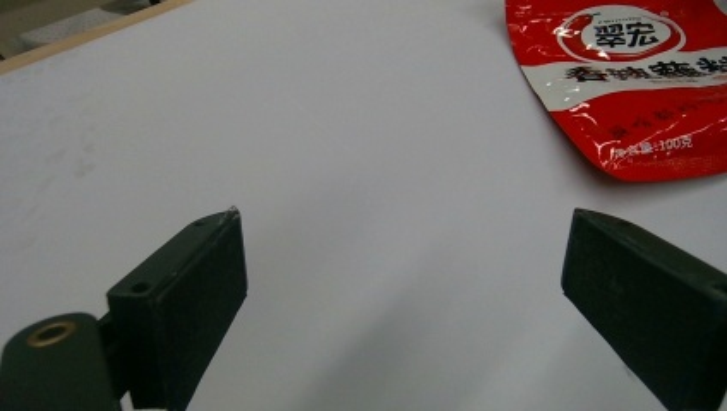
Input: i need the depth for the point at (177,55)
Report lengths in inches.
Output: 12.4 inches, roughly.
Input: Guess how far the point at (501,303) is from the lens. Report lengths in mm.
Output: That's 158 millimetres.
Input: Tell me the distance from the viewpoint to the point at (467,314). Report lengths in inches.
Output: 6.1 inches from the camera.
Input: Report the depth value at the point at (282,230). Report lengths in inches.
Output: 7.5 inches from the camera.
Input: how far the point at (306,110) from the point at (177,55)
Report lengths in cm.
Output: 14.9 centimetres or so.
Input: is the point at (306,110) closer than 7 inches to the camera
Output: no
